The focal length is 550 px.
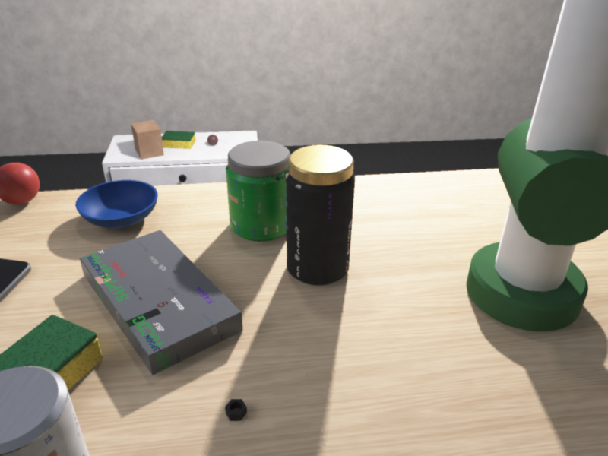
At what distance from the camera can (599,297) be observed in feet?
1.990

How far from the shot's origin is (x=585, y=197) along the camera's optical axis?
1.579 ft

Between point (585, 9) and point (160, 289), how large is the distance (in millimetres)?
455

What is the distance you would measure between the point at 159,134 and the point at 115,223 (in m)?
1.271

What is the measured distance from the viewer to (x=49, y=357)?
478mm

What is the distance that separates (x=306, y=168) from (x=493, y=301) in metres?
0.233

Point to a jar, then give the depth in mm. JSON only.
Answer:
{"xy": [258, 189], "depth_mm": 641}

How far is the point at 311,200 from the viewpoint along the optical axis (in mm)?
552

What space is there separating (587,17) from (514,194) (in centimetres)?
15.5

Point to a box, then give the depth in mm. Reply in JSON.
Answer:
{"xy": [160, 299], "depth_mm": 555}

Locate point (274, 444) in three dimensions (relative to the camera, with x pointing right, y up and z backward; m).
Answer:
(-0.024, -0.175, -0.448)

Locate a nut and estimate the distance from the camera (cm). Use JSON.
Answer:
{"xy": [234, 405], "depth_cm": 47.5}

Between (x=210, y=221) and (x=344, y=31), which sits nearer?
(x=210, y=221)

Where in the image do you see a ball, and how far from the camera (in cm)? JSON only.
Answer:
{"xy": [17, 183], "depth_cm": 72.2}

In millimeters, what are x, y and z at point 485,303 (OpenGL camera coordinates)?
(188, -79, -573)

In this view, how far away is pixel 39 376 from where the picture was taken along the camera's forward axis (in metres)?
0.347

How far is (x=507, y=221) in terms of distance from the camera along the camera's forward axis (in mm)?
558

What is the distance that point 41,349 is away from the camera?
48.5 cm

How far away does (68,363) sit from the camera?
481mm

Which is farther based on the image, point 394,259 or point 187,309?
point 394,259

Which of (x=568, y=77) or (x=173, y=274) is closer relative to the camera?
(x=568, y=77)
